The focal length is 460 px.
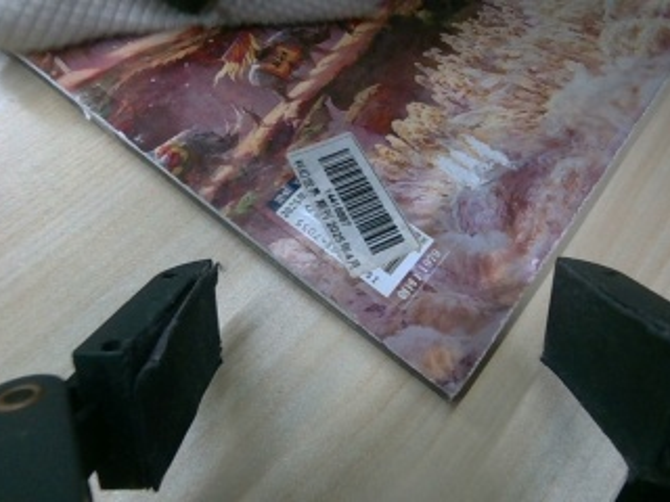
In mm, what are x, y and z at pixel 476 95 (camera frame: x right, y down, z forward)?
(42, -47, 134)

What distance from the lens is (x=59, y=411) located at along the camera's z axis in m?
0.057

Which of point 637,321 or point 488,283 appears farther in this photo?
point 488,283

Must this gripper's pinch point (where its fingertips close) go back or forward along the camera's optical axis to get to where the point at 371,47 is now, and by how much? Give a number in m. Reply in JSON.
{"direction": "forward", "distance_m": 0.029}

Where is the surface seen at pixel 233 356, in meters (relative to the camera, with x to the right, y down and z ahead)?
(-0.024, 0.025, 0.108)

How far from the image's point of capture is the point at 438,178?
12.2cm

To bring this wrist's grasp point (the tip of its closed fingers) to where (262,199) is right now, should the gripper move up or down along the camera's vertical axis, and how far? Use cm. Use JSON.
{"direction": "up", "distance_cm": 2.1}

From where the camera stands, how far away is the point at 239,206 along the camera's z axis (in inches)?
4.64

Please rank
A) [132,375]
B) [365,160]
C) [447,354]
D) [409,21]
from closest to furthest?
[132,375] < [447,354] < [365,160] < [409,21]

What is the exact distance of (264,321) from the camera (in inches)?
4.40

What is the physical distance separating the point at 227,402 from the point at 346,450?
29 millimetres

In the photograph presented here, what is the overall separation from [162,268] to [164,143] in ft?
0.116

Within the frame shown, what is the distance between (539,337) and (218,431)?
79 millimetres

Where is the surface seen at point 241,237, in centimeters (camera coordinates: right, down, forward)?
(-2.4, -0.4, 12.1)

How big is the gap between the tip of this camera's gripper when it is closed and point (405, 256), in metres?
0.008

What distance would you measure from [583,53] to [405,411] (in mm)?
124

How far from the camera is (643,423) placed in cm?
6.5

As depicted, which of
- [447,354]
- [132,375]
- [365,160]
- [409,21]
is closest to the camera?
[132,375]

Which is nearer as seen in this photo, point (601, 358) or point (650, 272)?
point (601, 358)

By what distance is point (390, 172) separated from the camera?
122mm

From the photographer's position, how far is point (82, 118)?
138 millimetres

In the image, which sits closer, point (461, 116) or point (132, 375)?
point (132, 375)

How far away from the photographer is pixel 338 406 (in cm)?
10.3

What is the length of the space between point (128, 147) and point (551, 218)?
11.9cm

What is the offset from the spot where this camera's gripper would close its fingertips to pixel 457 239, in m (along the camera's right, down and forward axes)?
(0.018, -0.010, 0.001)

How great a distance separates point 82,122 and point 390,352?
4.44 inches

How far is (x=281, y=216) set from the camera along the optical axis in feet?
0.382
